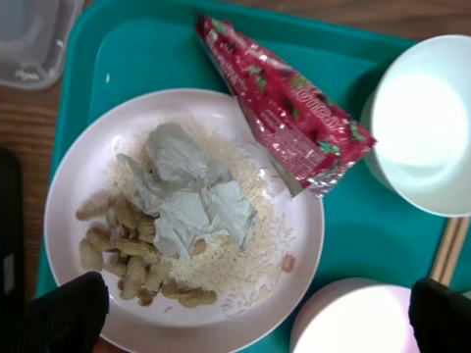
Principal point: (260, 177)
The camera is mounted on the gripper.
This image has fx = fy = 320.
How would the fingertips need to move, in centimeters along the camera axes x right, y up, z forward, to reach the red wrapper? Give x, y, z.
(3.5, 5.5, 9.7)
